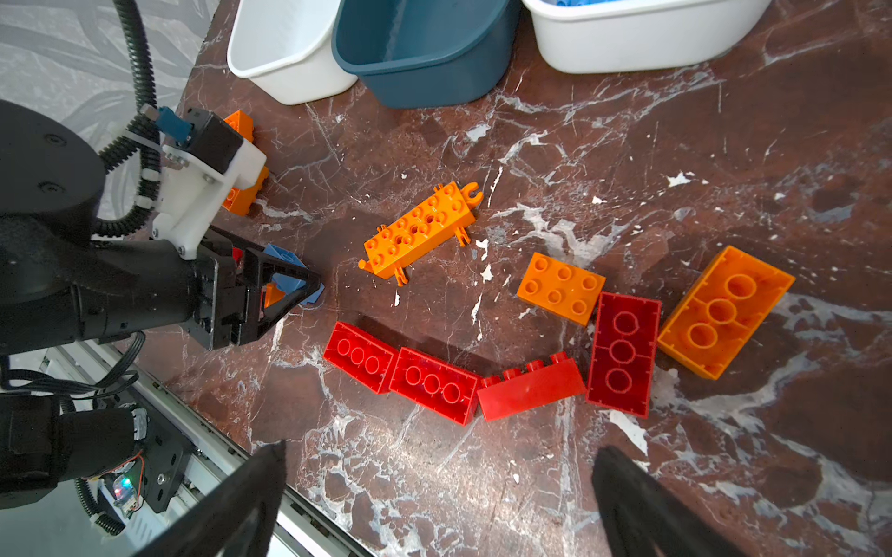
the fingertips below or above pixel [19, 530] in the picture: above
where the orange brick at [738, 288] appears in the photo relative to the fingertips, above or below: above
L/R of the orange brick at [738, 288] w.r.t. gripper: right
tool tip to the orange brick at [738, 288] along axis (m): 0.09
